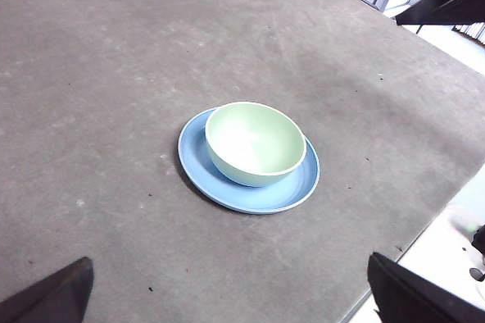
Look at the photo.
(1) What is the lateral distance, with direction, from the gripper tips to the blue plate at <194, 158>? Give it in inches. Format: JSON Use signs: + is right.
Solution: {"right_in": -2.1}
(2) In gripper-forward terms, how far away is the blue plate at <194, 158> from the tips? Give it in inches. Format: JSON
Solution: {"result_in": 14.9}
